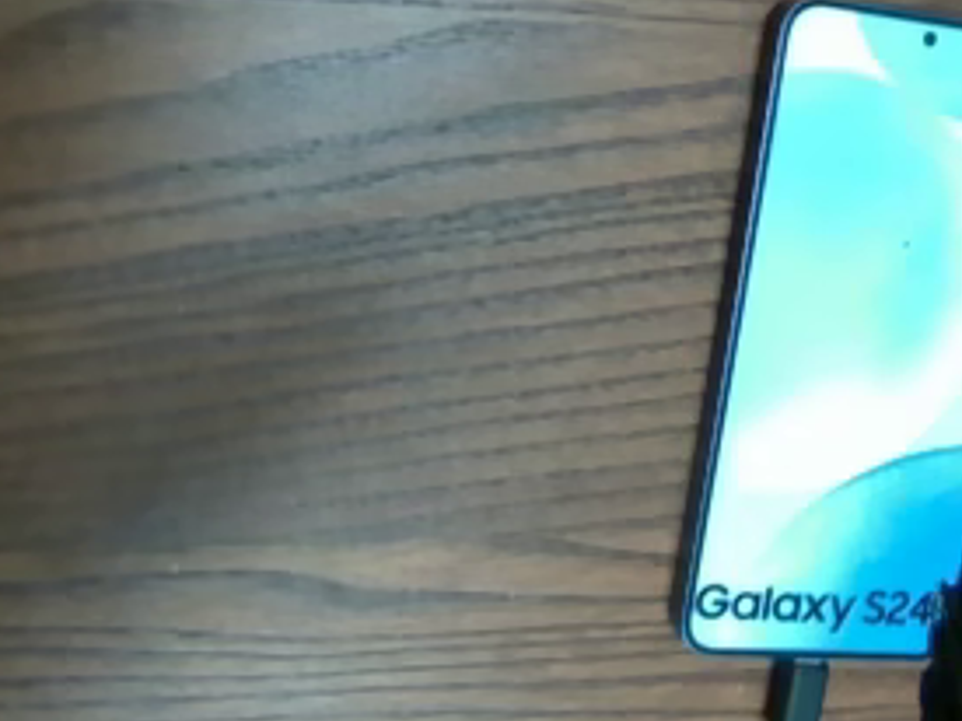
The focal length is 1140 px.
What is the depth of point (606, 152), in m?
0.261
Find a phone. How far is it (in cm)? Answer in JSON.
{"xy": [904, 124], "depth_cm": 26.5}
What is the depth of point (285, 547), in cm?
25.9
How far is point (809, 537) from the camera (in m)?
0.276
